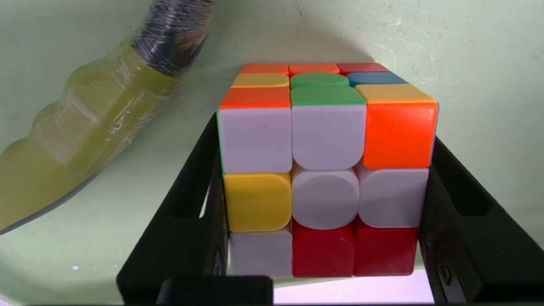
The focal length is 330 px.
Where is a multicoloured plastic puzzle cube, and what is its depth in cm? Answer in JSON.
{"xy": [327, 125], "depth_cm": 9.0}
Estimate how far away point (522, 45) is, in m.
0.137
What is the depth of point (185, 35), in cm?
10.0
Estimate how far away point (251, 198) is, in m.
0.098
